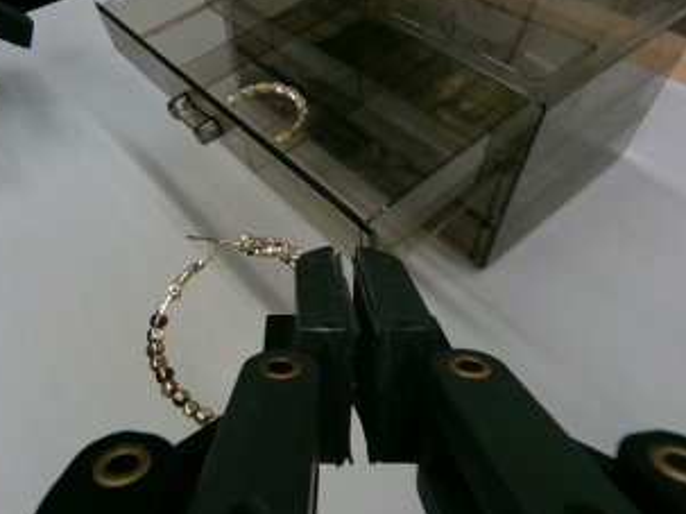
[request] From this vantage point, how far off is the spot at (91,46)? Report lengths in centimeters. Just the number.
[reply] 42.1
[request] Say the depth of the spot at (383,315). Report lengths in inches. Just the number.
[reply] 3.1
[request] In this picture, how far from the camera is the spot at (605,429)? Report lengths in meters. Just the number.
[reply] 0.219
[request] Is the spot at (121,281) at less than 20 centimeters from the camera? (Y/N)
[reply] N.
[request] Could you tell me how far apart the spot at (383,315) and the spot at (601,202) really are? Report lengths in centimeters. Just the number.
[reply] 26.4
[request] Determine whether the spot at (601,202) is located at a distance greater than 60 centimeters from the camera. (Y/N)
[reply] N.
